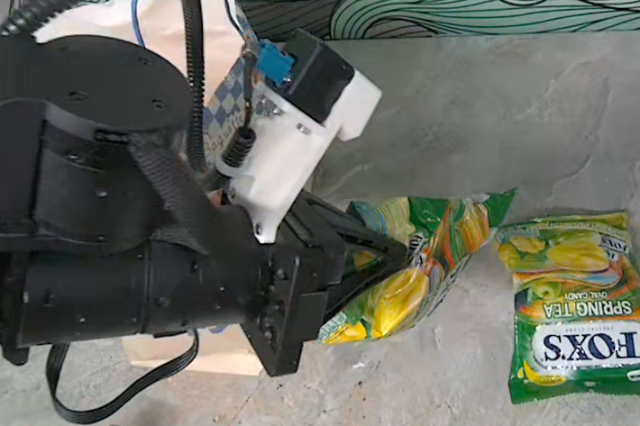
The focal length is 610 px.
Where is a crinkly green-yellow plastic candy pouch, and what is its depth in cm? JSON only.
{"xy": [411, 269], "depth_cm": 37.5}
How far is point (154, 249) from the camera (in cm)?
26.4
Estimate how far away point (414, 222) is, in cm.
38.4
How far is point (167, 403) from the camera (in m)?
0.609
